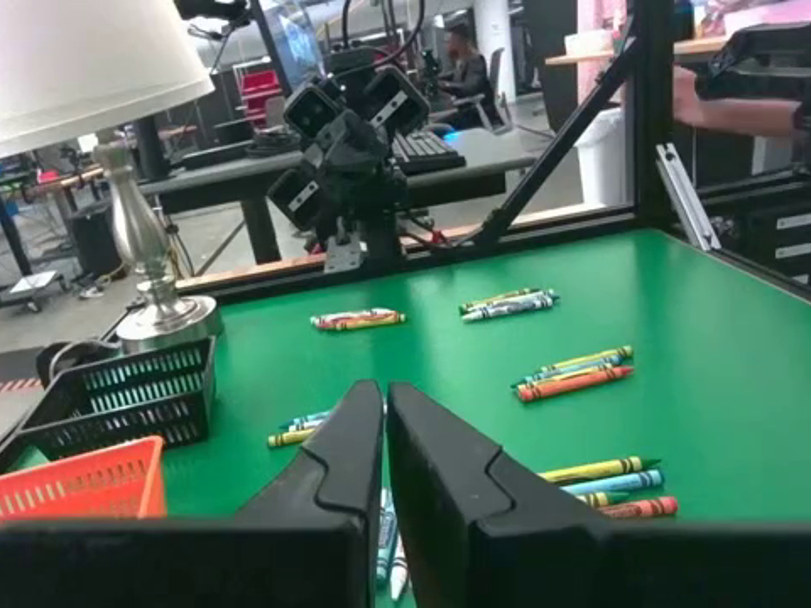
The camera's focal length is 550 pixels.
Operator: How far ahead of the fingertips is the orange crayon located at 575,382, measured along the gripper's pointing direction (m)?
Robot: That'd be 0.283m.
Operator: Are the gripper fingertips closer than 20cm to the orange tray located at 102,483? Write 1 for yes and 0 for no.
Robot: 0
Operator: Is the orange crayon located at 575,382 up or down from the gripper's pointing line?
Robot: You'd move down.
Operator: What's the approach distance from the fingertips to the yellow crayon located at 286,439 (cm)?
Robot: 27.9cm more.
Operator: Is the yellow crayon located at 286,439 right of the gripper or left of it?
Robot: Left, as far as I can tell.
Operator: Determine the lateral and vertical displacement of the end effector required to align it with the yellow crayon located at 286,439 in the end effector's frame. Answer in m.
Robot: It's 0.049m to the left and 0.192m down.
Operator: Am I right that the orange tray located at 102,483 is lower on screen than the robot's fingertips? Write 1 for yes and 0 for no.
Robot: 1.
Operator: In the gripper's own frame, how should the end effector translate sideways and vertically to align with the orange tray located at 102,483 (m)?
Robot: The gripper should go 0.170m to the left and 0.185m down.
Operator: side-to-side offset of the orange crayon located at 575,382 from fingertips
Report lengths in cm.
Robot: About 17.6cm to the right, I think.
